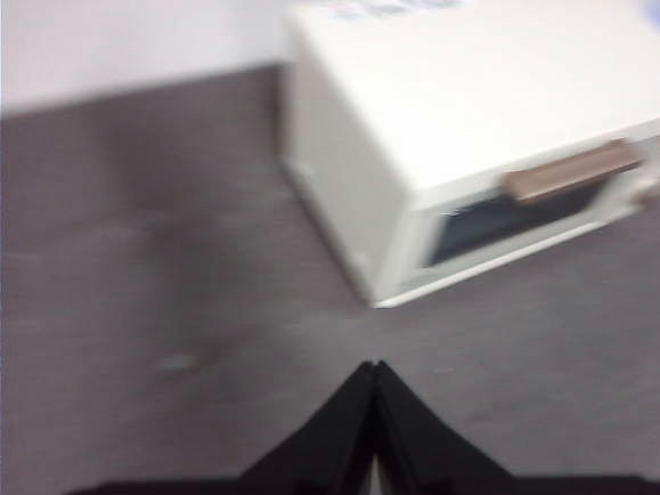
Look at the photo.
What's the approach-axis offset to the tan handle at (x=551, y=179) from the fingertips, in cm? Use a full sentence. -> Along the gripper's pointing direction, the tan handle at (x=551, y=179) lies ahead of the fingertips by 29.6 cm.
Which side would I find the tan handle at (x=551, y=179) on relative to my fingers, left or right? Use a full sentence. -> To line up with the tan handle at (x=551, y=179), the gripper must shift right.
